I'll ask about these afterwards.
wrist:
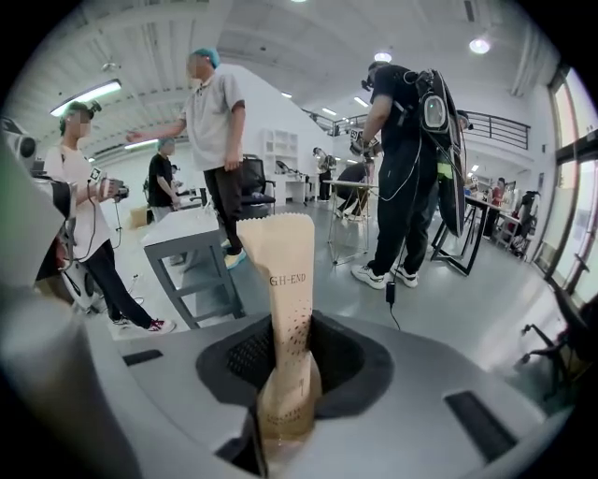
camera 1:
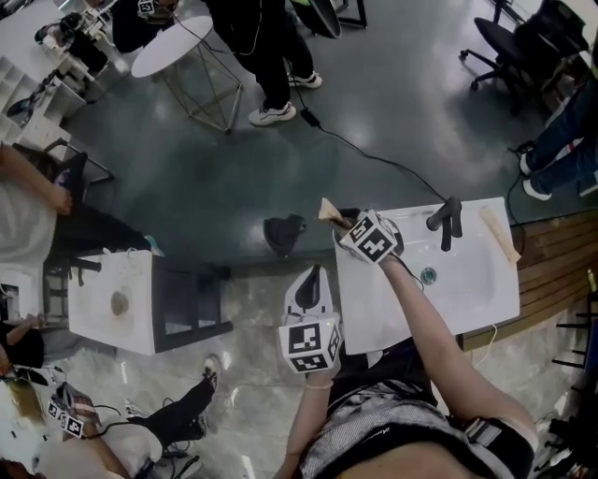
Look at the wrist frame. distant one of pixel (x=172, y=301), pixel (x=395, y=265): Pixel (x=395, y=265).
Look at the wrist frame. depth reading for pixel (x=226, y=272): 76.9 cm.
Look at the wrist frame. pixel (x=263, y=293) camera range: 89.1 cm.
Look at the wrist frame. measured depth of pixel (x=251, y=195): 192.1 cm.
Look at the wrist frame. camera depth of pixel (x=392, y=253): 76.0 cm.
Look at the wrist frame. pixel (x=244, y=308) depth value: 78.3 cm.
